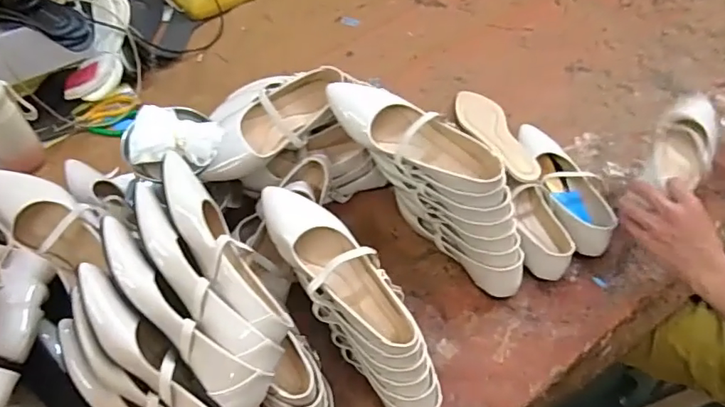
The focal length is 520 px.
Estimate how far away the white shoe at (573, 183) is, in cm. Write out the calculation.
Edges: (528, 124), (600, 256)
Real span parallel to the image plane ≈ 25.2 cm
Span in the image = √((600 - 528)² + (256 - 124)²) = 150 px
Distance from the camera = focal length · real span / span in the image = 520 · 25.2 / 150 = 87.4 cm
